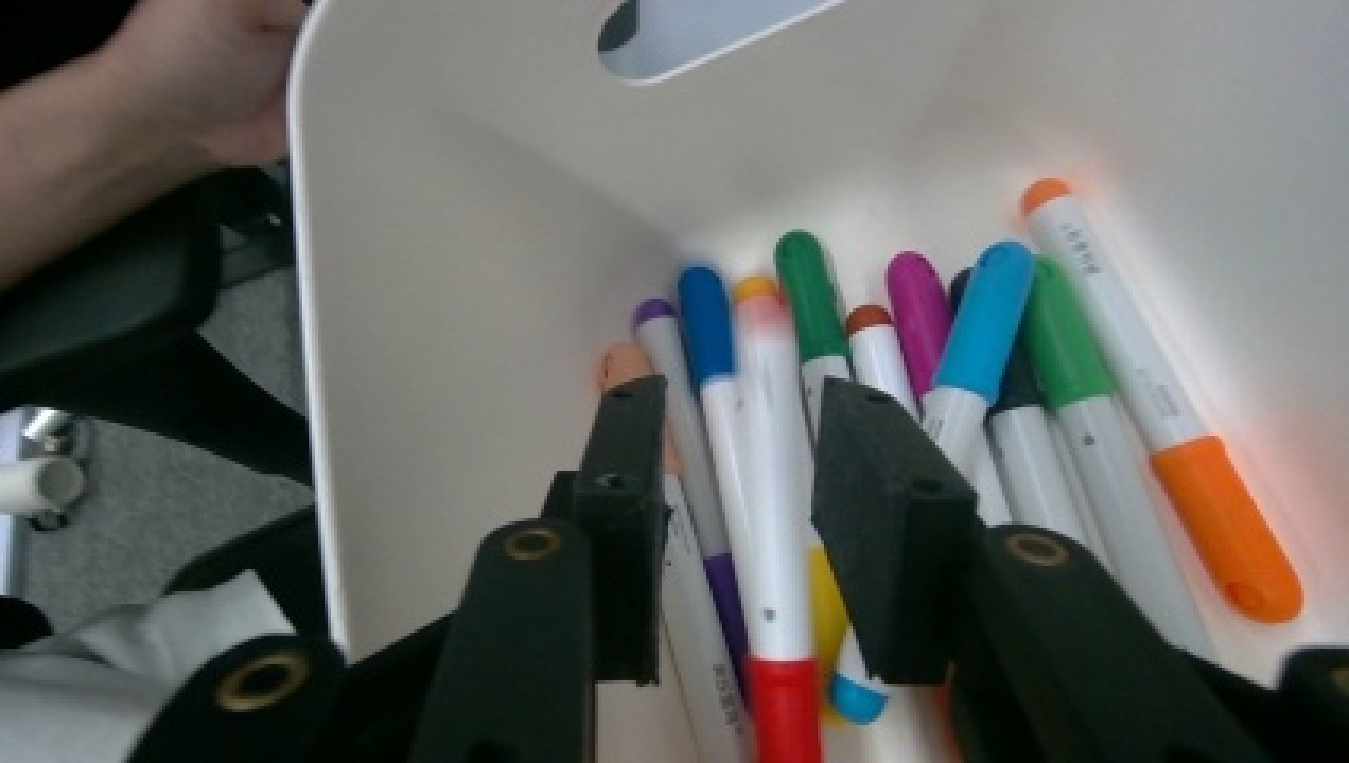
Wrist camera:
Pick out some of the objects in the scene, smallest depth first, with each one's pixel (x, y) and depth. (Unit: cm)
- white plastic bin: [485, 208], 15.7 cm
- orange marker: [1226, 526], 16.9 cm
- blue marker: [968, 373], 18.0 cm
- green marker: [1076, 383], 18.5 cm
- purple marker: [921, 309], 20.1 cm
- green marker: [803, 274], 21.4 cm
- purple marker: [657, 329], 22.2 cm
- black office chair: [109, 329], 27.0 cm

